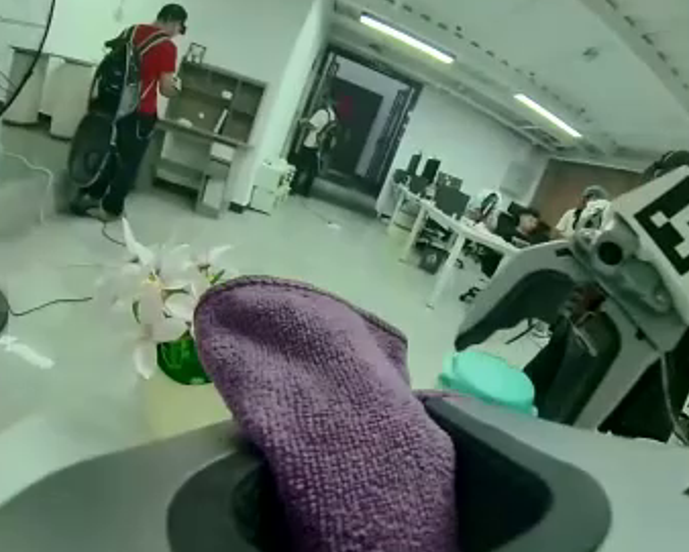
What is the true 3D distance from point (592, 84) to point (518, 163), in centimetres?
roughly 225.6 cm

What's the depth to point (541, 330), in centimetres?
Estimated at 279.2 cm.

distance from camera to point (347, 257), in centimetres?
Maybe 305.9 cm.

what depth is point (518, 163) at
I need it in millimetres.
Roughly 4759 mm.

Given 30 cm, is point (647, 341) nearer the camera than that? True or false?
true

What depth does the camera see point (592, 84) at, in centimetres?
Roughly 252.7 cm from the viewpoint.

